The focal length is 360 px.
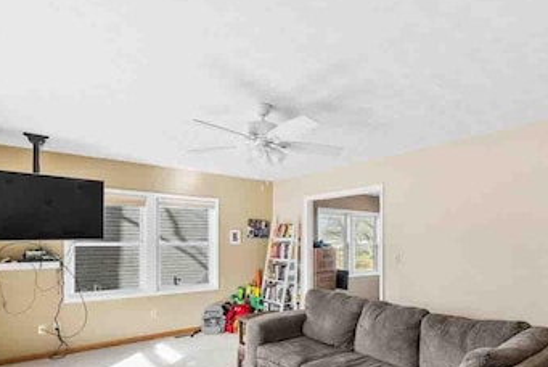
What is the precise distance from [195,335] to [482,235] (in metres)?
3.87

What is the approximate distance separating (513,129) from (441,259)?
139cm

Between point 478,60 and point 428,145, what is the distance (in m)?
1.77

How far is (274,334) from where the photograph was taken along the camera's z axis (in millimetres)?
3027

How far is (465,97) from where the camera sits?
2540 millimetres

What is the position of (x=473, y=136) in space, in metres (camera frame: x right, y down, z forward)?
(1.97, -0.43, 3.36)

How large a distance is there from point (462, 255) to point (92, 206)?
13.0ft

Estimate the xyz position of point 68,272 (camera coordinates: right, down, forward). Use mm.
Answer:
(-2357, 1106, 4373)

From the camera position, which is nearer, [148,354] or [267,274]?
[148,354]

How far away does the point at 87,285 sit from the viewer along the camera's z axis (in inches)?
177

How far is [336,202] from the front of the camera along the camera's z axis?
6.40 metres

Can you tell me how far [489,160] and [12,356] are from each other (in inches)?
211

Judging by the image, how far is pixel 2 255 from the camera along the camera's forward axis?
409cm

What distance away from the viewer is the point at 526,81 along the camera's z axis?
2244mm

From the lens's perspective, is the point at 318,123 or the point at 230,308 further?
the point at 230,308

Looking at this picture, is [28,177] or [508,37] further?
[28,177]

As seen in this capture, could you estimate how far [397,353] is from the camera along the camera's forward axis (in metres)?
2.35

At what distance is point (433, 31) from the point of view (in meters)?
1.82

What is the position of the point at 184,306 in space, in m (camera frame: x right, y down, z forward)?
(-1.23, 1.79, 5.00)

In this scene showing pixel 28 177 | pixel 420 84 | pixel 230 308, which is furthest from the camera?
pixel 230 308

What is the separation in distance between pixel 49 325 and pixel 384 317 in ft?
12.6

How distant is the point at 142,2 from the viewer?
1.80m

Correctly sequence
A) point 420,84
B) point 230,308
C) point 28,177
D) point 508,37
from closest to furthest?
point 508,37
point 420,84
point 28,177
point 230,308
